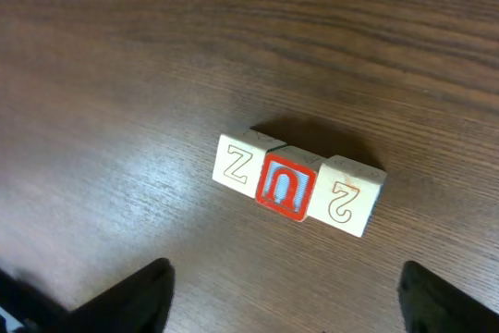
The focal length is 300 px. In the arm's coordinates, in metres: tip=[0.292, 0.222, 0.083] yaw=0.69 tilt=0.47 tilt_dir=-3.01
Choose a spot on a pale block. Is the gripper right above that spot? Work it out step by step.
Pale block: at (349, 181)
Spot straight below the gripper: (334, 213)
Error right in the picture ≈ 0.007 m
Error up in the picture ≈ 0.018 m
Picture right, in the arm's axes = (cos(yaw), sin(yaw)) = (cos(0.69), sin(0.69)) = (0.771, 0.637)
Picture up, in the arm's axes = (-sin(yaw), cos(yaw)) = (-0.637, 0.771)
Move = error right * picture right + error up * picture up = 0.007 * (0.771, 0.637) + 0.018 * (-0.637, 0.771) = (-0.006, 0.018) m
Target = tip + move = (0.292, 0.222) + (-0.006, 0.018) = (0.286, 0.240) m
Length of the move = sqrt((-0.006)^2 + 0.018^2) = 0.019 m
Lined up (within 0.02 m)? 0.019 < 0.02, so yes
